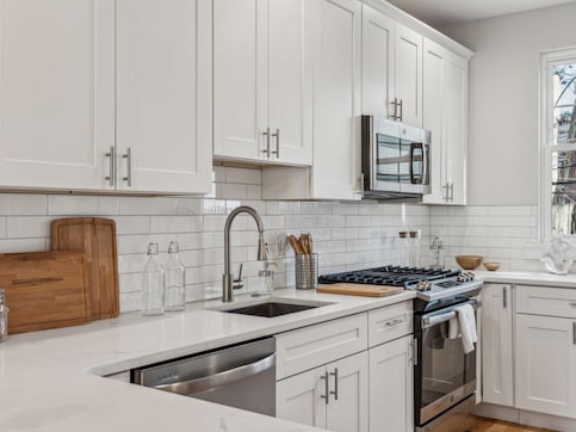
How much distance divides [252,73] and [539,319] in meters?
2.34

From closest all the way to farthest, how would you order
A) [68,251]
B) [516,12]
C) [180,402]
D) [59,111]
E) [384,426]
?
[180,402] → [59,111] → [68,251] → [384,426] → [516,12]

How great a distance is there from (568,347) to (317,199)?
179cm

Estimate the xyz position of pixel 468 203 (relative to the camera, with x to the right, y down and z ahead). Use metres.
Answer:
(1.37, -0.10, 4.52)

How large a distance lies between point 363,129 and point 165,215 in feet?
4.02

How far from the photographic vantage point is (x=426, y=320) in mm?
3067

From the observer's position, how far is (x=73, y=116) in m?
1.89

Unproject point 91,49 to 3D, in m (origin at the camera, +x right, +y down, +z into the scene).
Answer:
(-0.62, -0.53, 1.95)

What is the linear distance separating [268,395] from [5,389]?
39.8 inches

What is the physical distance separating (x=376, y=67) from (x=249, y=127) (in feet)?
3.82

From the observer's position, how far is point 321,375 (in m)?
2.39

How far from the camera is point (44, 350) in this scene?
1.74 metres

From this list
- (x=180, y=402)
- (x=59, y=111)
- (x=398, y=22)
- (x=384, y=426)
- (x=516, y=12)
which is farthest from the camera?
(x=516, y=12)

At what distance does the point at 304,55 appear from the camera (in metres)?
2.87

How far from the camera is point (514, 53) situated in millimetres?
4323

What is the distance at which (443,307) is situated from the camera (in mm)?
3249

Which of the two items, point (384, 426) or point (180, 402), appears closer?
point (180, 402)

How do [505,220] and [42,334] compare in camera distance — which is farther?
[505,220]

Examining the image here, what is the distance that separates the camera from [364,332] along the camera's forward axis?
268 cm

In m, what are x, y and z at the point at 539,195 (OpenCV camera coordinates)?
(1.80, -0.15, 4.24)

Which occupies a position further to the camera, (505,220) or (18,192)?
(505,220)

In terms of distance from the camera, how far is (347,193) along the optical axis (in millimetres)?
3165

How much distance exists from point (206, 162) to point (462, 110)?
267 cm
